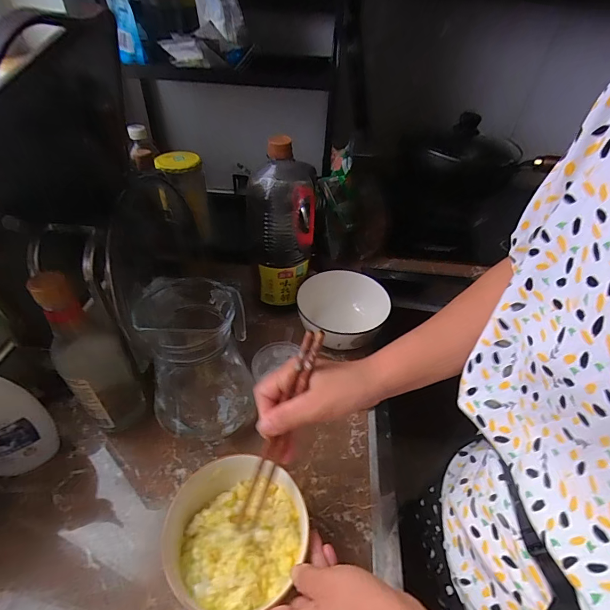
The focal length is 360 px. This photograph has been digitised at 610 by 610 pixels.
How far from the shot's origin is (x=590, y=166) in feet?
0.70

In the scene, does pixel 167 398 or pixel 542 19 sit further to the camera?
pixel 542 19

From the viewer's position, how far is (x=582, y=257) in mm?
219

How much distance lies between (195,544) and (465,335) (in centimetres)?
33.4

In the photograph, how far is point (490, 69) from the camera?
97.5 cm

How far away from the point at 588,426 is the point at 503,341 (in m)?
0.09

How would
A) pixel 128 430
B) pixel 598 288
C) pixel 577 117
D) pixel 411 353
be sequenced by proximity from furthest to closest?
pixel 577 117, pixel 128 430, pixel 411 353, pixel 598 288

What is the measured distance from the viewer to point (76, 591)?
36.6cm

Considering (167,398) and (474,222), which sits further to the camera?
(474,222)

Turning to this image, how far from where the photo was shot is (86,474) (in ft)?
1.48

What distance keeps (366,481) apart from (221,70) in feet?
2.13

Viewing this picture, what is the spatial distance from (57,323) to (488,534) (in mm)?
438

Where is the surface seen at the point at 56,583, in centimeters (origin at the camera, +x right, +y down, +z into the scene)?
(-25.5, 28.5, 36.9)

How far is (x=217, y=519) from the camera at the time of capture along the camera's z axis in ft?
1.23

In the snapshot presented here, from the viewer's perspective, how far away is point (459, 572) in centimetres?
30.5

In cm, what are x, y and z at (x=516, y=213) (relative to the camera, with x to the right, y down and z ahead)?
(50.1, -21.8, 85.5)

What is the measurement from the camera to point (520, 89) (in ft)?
3.37

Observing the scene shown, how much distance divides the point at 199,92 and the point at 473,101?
78.2cm

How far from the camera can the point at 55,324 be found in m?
0.37

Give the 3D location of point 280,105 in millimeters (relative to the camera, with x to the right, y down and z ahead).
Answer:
(-48, -385, 697)

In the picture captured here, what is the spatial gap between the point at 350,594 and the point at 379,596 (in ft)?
0.07

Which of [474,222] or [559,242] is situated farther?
[474,222]

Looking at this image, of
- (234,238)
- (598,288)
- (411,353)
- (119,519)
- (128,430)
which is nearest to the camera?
(598,288)
